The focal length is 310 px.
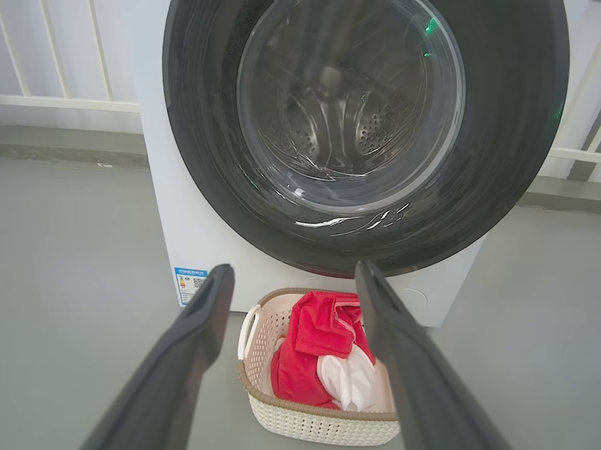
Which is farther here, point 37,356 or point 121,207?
point 121,207

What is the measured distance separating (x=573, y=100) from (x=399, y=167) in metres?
1.263

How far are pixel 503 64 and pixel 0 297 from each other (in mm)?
1011

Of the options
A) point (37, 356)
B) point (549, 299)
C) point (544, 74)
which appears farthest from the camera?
point (549, 299)

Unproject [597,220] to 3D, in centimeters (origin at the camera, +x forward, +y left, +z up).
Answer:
(144.2, -149.6, 2.6)

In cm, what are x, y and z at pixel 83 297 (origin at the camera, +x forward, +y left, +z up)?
(66.2, 48.1, -16.1)

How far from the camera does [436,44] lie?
1.396 feet

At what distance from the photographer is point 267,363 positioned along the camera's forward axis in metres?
0.521

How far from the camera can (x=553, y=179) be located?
1.466m

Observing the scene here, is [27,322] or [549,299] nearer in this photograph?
[27,322]

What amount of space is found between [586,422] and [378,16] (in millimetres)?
884

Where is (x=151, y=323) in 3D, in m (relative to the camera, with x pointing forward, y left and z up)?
(0.634, 0.315, -0.210)

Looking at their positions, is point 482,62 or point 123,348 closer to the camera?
point 482,62

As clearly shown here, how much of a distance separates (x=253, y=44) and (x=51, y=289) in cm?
67.6

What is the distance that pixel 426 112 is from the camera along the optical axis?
0.478 m

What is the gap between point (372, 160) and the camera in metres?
0.536

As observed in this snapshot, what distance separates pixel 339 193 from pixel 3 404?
2.191ft

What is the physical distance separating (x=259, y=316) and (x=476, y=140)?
43.6cm

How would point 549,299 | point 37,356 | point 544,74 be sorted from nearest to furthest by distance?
1. point 544,74
2. point 37,356
3. point 549,299

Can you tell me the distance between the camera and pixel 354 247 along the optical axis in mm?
532

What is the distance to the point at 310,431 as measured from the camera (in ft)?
1.526

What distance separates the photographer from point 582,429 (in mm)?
566

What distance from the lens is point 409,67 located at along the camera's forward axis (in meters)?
0.457
